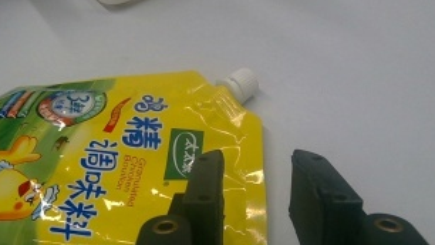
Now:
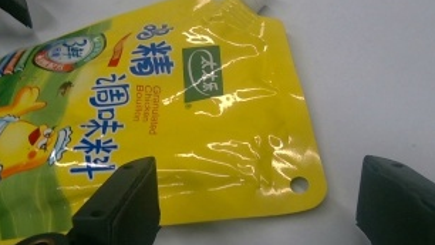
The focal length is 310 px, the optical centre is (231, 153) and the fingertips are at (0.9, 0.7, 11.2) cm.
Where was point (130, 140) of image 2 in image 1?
[109, 208]
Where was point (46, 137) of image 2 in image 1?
[34, 191]
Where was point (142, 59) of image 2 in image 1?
[135, 130]
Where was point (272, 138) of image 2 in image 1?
[231, 230]
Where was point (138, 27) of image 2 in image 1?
[137, 95]
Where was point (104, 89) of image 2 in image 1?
[95, 152]
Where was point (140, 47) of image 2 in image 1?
[135, 119]
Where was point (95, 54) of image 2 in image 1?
[94, 113]
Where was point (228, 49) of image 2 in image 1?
[211, 136]
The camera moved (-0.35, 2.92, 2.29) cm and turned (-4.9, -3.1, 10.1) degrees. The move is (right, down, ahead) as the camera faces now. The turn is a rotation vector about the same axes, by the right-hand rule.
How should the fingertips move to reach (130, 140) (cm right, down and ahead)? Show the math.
Same point in image 1: (109, 208)
Lens distortion: small
Corrected for the turn = (109, 208) rotated by (4.9, 3.1, -10.1) degrees = (138, 199)
Parallax in y = 199 − 140 = 59 px
Pixels from centre = 199 − 153 = 46 px
Depth = (focal length × move down − pixels from centre × move ahead) / parallax = (310 × 2.92 − 46 × 2.29) / 59 = (905.2 − 105.34) / 59 = 799.86 / 59 = 13.6 cm
Right of the camera = (x − centre x) × depth / focal length = (130 − 231) × 13.6 / 310 = -4.4 cm
Down from the camera = (y − centre y) × depth / focal length = (140 − 153) × 13.6 / 310 = -0.6 cm
From the fingertips = (right, down, depth) − fingertips = (-4.4, -0.6, 13.6) − (0.9, 0.7, 11.2) = (-5.3, -1.3, 2.4) cm
Between the fingers? no
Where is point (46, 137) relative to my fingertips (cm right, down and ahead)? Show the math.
Same point in image 1: (34, 191)
Lens distortion: small
Corrected for the turn = (34, 191) rotated by (4.9, 3.1, -10.1) degrees = (66, 195)
Parallax in y = 195 − 137 = 58 px
Pixels from centre = 195 − 153 = 42 px
Depth = (focal length × move down − pixels from centre × move ahead) / parallax = (310 × 2.92 − 42 × 2.29) / 58 = (905.2 − 96.18) / 58 = 809.02 / 58 = 13.9 cm
Right of the camera = (x − centre x) × depth / focal length = (46 − 231) × 13.9 / 310 = -8.3 cm
Down from the camera = (y − centre y) × depth / focal length = (137 − 153) × 13.9 / 310 = -0.7 cm
From the fingertips = (right, down, depth) − fingertips = (-8.3, -0.7, 13.9) − (0.9, 0.7, 11.2) = (-9.2, -1.4, 2.7) cm
Between the fingers? no
